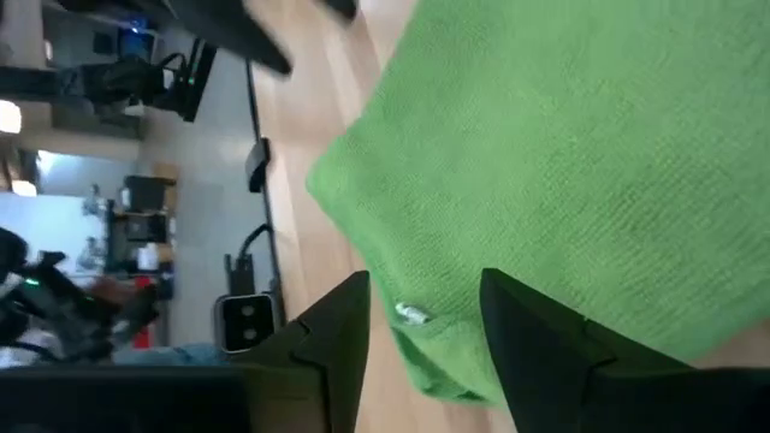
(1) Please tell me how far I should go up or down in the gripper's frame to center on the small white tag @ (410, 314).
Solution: Down 3.7 centimetres.
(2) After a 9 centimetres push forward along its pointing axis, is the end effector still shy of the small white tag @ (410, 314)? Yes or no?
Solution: No.
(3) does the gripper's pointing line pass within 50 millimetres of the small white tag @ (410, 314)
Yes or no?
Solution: Yes.
